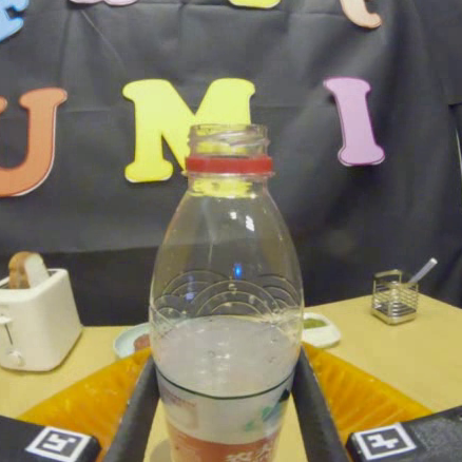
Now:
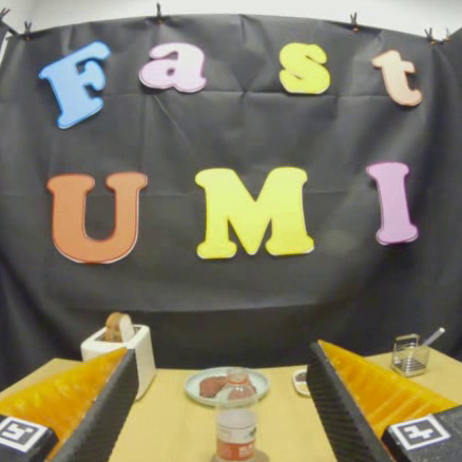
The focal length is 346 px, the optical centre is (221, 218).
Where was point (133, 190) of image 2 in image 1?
[50, 107]
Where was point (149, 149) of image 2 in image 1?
[71, 64]
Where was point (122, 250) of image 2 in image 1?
[36, 178]
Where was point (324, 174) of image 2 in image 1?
[274, 87]
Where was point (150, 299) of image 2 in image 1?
[71, 236]
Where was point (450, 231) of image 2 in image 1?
[419, 157]
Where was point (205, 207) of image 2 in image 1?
[134, 121]
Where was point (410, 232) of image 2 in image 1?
[376, 154]
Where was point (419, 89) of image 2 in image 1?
[378, 13]
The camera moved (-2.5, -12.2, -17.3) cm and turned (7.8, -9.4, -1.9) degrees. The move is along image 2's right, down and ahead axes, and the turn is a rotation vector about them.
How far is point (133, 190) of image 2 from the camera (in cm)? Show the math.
Match in image 1: (50, 107)
Lens distortion: too large to triangulate
Depth by eye ~ 103.1 cm
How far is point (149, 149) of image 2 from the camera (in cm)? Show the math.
Match in image 1: (71, 64)
Lens distortion: too large to triangulate
Depth by eye ~ 106.9 cm
